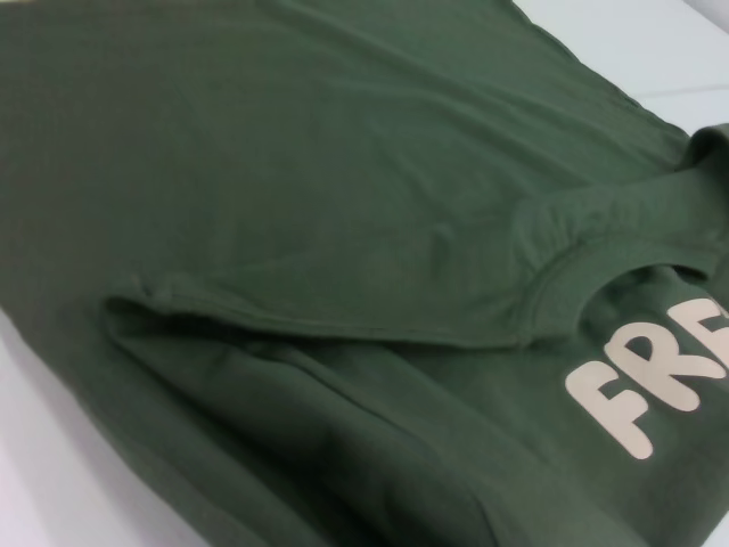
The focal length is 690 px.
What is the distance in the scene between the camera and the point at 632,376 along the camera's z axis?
1.102ft

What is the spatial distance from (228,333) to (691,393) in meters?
0.223

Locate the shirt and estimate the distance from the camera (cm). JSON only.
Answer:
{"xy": [342, 228], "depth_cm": 34.6}

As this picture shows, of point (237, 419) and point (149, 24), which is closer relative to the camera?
point (237, 419)

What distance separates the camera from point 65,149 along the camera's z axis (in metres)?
0.322

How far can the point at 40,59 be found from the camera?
14.21 inches

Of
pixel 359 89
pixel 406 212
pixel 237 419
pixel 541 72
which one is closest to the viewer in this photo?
pixel 237 419

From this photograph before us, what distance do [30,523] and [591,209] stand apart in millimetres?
341

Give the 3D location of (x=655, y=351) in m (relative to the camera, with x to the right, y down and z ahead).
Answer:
(0.150, 0.037, 0.352)

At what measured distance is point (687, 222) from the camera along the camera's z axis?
44.8 cm

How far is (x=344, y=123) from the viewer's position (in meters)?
0.411

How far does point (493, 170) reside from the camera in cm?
42.6

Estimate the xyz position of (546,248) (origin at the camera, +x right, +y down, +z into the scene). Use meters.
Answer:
(0.104, -0.016, 0.382)

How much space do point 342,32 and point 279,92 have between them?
10.6cm

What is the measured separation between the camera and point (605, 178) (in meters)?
0.460

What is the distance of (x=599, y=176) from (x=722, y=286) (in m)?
0.102

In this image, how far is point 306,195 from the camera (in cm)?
35.6

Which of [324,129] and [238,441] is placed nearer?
[238,441]
